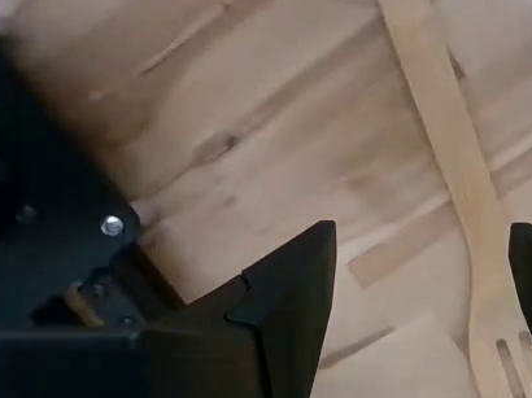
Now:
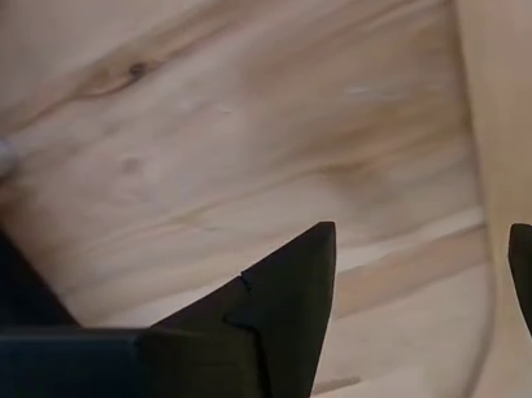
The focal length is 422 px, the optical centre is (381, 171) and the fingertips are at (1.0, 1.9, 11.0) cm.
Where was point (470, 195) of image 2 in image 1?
[437, 184]
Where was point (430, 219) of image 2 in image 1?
[417, 203]
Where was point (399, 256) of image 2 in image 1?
[402, 231]
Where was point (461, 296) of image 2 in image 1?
[447, 253]
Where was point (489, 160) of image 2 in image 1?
[444, 160]
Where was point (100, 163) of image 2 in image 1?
[211, 203]
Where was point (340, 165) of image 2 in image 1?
[356, 179]
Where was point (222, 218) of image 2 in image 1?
[288, 225]
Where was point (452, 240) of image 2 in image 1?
[433, 214]
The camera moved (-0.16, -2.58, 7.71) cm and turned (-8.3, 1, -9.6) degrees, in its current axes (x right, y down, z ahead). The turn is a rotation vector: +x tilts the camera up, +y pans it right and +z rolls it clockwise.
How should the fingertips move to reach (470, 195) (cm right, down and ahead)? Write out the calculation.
Match in image 1: (437, 184)
Lens distortion: small
With the camera's turn undone = (437, 184) rotated by (8.3, -1, 9.6) degrees = (432, 132)
Shift in y = 132 - 195 = -63 px
Pixels from centre = 132 - 171 = -39 px
Depth = (focal length * move down - pixels from centre * move ahead) / shift = (422 * (-2.58) - (-39) * 7.71) / (-63) = (-1088.76 - (-300.69)) / (-63) = -788.07 / (-63) = 12.5 cm
Right of the camera = (x - centre x) * depth / focal length = (470 - 381) * 12.5 / 422 = 2.6 cm
Down from the camera = (y - centre y) * depth / focal length = (195 - 171) * 12.5 / 422 = 0.7 cm
Offset = (right, down, depth) - fingertips = (2.6, 0.7, 12.5) - (1.0, 1.9, 11.0) = (1.6, -1.2, 1.5) cm
Between the fingers? no
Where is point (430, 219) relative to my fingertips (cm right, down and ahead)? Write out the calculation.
Match in image 1: (417, 203)
Lens distortion: small
With the camera's turn undone = (417, 203) rotated by (8.3, -1, 9.6) degrees = (409, 147)
Shift in y = 147 - 219 = -72 px
Pixels from centre = 147 - 171 = -24 px
Depth = (focal length * move down - pixels from centre * move ahead) / shift = (422 * (-2.58) - (-24) * 7.71) / (-72) = (-1088.76 - (-185.04)) / (-72) = -903.72 / (-72) = 12.6 cm
Right of the camera = (x - centre x) * depth / focal length = (430 - 381) * 12.6 / 422 = 1.5 cm
Down from the camera = (y - centre y) * depth / focal length = (219 - 171) * 12.6 / 422 = 1.4 cm
Offset = (right, down, depth) - fingertips = (1.5, 1.4, 12.6) - (1.0, 1.9, 11.0) = (0.5, -0.5, 1.6) cm
Between the fingers? no
